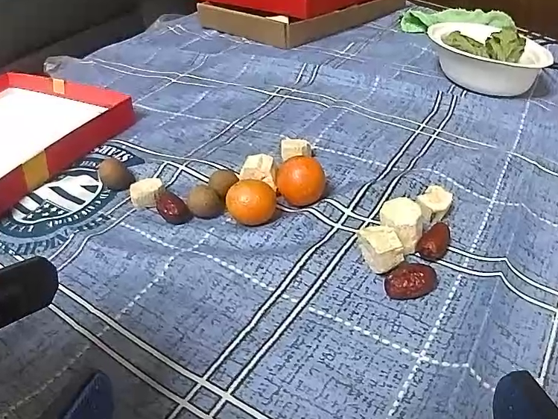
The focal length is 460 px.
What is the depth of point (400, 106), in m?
0.427
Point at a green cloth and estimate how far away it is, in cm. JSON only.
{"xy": [413, 21], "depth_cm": 61.7}
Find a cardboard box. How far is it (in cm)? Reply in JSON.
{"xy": [269, 30], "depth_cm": 56.9}
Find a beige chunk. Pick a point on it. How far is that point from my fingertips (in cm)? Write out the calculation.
Where the fingertips would meet: pixel (305, 375), depth ~ 12.9 cm
Beige chunk: pixel (381, 246), depth ~ 25.4 cm
Ahead = object depth - fingertip depth = 25.4 - 12.9 = 12.5 cm
Right of the fingertips ~ 4.3 cm
Down from the fingertips ~ -3.8 cm
Total distance = sqrt(ahead**2 + right**2 + down**2) = sqrt(12.5**2 + 4.3**2 + (-3.8)**2) = 13.8 cm
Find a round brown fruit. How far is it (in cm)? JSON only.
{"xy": [223, 179], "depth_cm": 31.6}
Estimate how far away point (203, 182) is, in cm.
34.5
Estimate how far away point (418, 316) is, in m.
0.244
